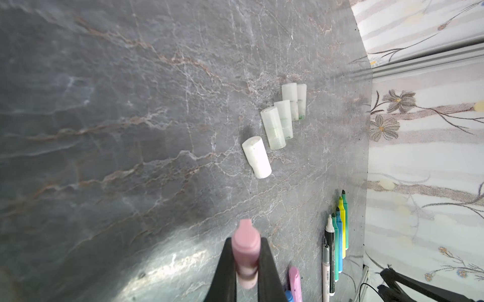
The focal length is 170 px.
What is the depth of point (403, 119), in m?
0.627
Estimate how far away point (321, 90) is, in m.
0.263
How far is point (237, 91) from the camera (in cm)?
13.3
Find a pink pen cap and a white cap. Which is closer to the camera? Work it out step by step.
Pink pen cap: pixel (246, 238), depth ≈ 7.7 cm
White cap: pixel (252, 146), depth ≈ 13.1 cm
Depths: 7.7 < 13.1
Answer: pink pen cap
